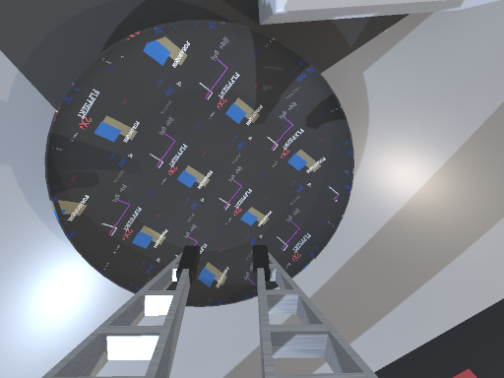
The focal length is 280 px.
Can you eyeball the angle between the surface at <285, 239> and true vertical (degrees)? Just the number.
61

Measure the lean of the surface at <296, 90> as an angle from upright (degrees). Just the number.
57

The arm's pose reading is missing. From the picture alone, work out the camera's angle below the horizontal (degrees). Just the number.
65

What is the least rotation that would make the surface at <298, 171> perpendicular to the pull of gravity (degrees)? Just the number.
21

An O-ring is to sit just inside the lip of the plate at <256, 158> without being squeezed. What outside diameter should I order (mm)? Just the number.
186

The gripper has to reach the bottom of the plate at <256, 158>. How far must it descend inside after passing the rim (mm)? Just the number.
24

